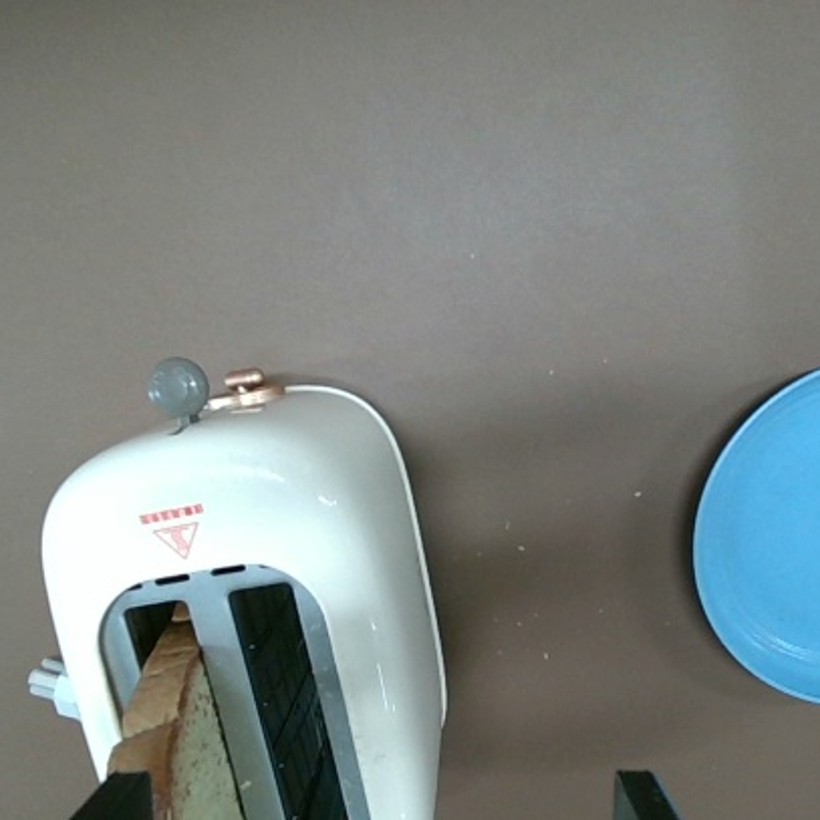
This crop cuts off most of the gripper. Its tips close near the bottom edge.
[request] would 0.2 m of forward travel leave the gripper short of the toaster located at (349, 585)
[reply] nope
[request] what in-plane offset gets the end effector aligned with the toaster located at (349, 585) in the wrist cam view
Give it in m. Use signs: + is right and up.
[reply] [-0.02, 0.02]
